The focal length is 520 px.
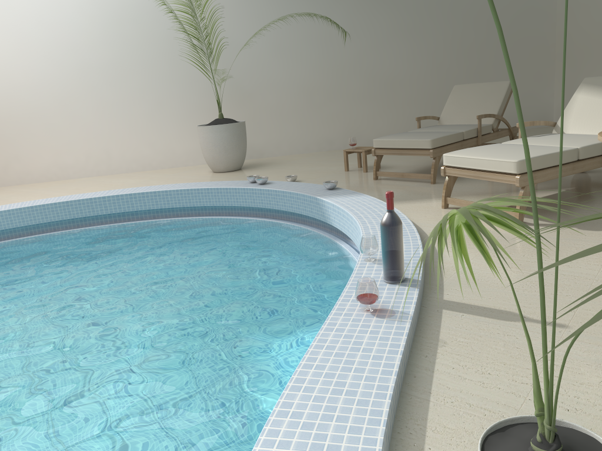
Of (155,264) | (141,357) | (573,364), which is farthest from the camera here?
(155,264)

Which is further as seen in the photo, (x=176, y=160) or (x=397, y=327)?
(x=176, y=160)

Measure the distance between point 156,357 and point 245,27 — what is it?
6.15 meters

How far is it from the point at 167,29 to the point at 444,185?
17.4 ft

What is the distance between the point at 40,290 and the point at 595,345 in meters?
3.61

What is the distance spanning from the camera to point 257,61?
7.81 meters

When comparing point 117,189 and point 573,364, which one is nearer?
point 573,364

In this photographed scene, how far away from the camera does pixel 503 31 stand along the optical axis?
8.15 m

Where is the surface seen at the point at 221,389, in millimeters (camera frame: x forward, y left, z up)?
(2349, 359, -738)

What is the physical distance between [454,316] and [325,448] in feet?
3.50

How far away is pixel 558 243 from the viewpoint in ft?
2.68

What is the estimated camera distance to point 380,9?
7848 millimetres

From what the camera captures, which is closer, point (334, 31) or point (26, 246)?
point (26, 246)

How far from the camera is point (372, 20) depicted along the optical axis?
7.87m

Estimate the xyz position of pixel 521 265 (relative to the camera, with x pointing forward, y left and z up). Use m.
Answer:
(2.75, -1.17, -0.21)

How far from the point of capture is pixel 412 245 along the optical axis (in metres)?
3.00

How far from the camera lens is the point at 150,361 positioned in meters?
2.66

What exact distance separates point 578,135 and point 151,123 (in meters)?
5.86

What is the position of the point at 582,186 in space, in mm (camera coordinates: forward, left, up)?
(4339, -2341, 325)

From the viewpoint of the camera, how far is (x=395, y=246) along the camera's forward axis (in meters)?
2.42

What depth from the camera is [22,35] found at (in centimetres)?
735

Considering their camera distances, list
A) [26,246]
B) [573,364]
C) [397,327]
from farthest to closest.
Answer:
[26,246] → [397,327] → [573,364]

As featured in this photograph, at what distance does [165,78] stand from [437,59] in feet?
13.7
